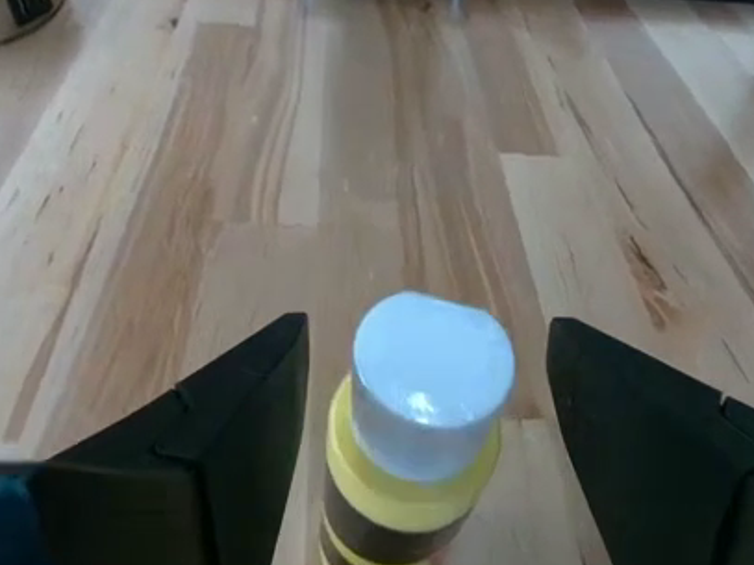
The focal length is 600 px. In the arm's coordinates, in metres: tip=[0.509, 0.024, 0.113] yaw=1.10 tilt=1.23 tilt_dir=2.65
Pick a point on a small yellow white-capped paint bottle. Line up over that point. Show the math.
Small yellow white-capped paint bottle: pixel (410, 421)
Where the gripper would land: (433, 353)
Error right in the image ~ -0.005 m
Error up in the image ~ -0.017 m
Image right, in the arm's axes = (cos(yaw), sin(yaw)) = (cos(1.10), sin(1.10)) = (0.454, 0.891)
Image up, in the arm's axes = (-sin(yaw), cos(yaw)) = (-0.891, 0.454)
Move = error right * image right + error up * image up = -0.005 * (0.454, 0.891) + (-0.017) * (-0.891, 0.454) = (0.013, -0.012) m
Target = tip + move = (0.509, 0.024) + (0.013, -0.012) = (0.522, 0.012) m
Length of the move = sqrt(0.013**2 + (-0.012)**2) = 0.018 m
Lined up before moving (within 0.02 m)? 0.018 < 0.02, so yes
